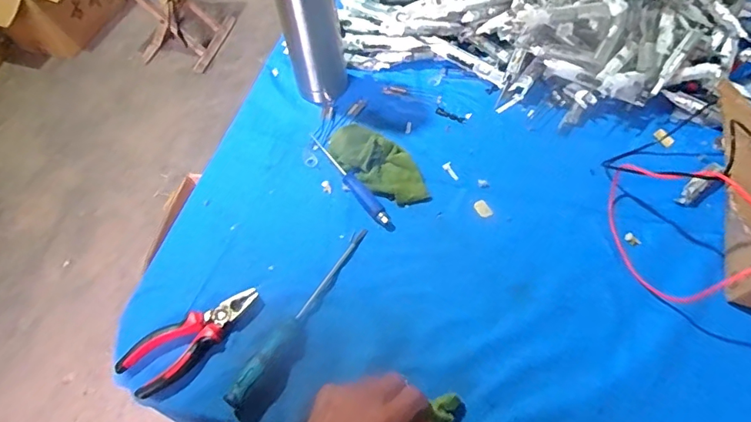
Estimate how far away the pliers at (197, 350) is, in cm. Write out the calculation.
Opposite edges: (133, 393), (258, 293)
True size across the line of sight ≈ 18.0 cm
Apparent size = √((258 − 133)² + (393 − 293)²) = 160 px
Focal length ≈ 490 px
Distance from the camera = focal length × true size ÷ apparent size = 490 × 18.0 ÷ 160 = 55.1 cm
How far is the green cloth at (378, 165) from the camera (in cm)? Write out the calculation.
Opposite edges: (338, 128), (427, 201)
True size across the line of sight ≈ 15.7 cm
Apparent size = √((427 − 338)² + (201 − 128)²) = 115 px
Distance from the camera = focal length × true size ÷ apparent size = 490 × 15.7 ÷ 115 = 66.9 cm
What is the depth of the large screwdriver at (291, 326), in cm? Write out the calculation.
Opposite edges: (366, 232), (227, 403)
True size across the line of sight ≈ 24.9 cm
Apparent size = √((366 − 227)² + (403 − 232)²) = 220 px
Distance from the camera = focal length × true size ÷ apparent size = 490 × 24.9 ÷ 220 = 55.5 cm
